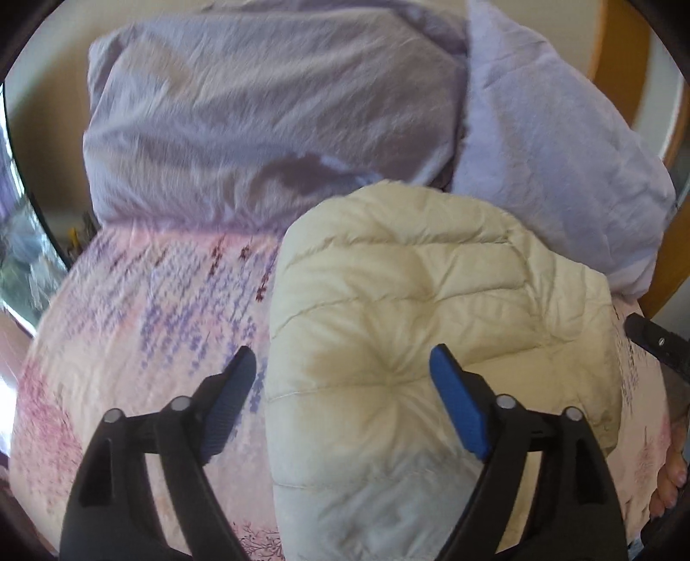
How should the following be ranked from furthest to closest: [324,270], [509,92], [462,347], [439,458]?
[509,92] > [324,270] > [462,347] > [439,458]

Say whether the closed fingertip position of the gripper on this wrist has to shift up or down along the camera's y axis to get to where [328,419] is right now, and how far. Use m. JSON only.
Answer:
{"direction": "down", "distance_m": 0.032}

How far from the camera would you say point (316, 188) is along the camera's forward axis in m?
0.29

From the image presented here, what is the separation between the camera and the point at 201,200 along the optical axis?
27.6 centimetres

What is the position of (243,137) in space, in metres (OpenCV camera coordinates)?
(-0.105, -0.151, 0.236)

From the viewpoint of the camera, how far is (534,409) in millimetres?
111

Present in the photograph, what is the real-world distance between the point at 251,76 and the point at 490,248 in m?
0.27

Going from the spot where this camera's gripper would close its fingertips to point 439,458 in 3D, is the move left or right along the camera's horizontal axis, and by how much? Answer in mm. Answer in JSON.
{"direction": "right", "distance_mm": 44}

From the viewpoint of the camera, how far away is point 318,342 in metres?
0.14

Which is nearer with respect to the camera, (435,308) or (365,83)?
(435,308)

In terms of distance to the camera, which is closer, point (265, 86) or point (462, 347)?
point (462, 347)

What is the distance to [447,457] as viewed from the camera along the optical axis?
0.315 ft

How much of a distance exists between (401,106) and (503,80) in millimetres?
126

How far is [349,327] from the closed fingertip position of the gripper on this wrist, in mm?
14

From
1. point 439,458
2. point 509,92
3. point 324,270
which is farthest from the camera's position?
point 509,92

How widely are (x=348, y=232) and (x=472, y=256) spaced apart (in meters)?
0.09

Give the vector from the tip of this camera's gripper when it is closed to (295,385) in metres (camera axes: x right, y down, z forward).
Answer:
(-0.026, 0.021, 0.003)

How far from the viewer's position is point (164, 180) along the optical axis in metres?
0.26

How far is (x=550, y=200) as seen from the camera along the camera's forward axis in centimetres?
24.1

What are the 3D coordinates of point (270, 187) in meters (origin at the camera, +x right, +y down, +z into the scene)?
(-0.083, -0.107, 0.279)

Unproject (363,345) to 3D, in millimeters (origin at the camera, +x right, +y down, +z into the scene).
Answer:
(10, 33, 133)

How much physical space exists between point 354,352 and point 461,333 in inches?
2.44

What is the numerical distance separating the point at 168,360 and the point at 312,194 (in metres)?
0.24

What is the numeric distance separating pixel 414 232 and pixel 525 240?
111mm

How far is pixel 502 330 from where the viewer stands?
141 millimetres

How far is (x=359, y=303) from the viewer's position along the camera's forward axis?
0.484 ft

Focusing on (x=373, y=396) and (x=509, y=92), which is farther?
(x=509, y=92)
